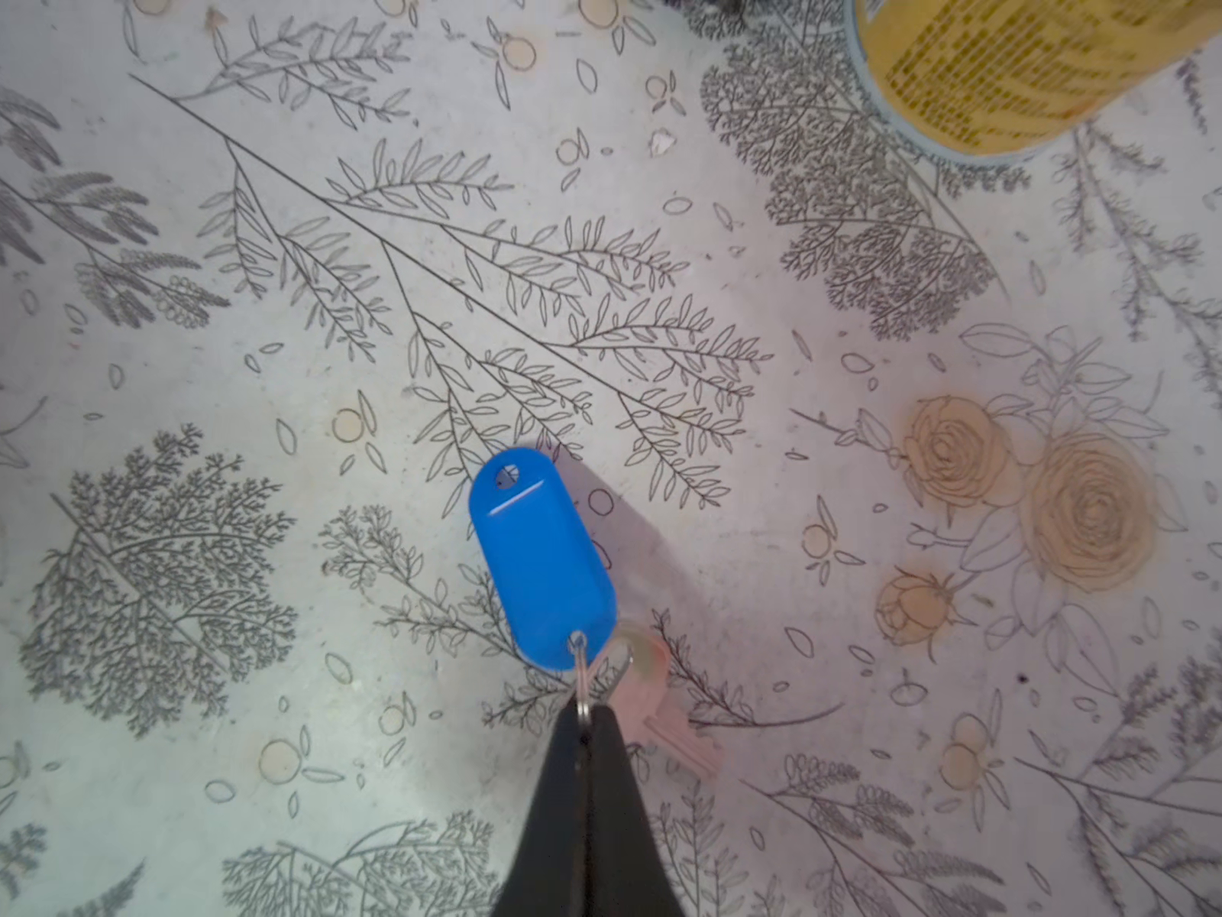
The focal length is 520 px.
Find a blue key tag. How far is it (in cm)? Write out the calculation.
Location: (558, 597)
Endpoints: (492, 576), (590, 541)
Size in the image = sqrt((590 - 492)^2 + (576 - 541)^2) = 104 px
Real size: about 2.2 cm
Distance from the camera = focal length * real size / size in the image = 520 * 2.2 / 104 = 11.0 cm
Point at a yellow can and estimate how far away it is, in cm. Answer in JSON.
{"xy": [986, 74], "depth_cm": 11.6}
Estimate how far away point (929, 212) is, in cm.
13.7
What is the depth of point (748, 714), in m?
0.125
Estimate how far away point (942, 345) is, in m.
0.135
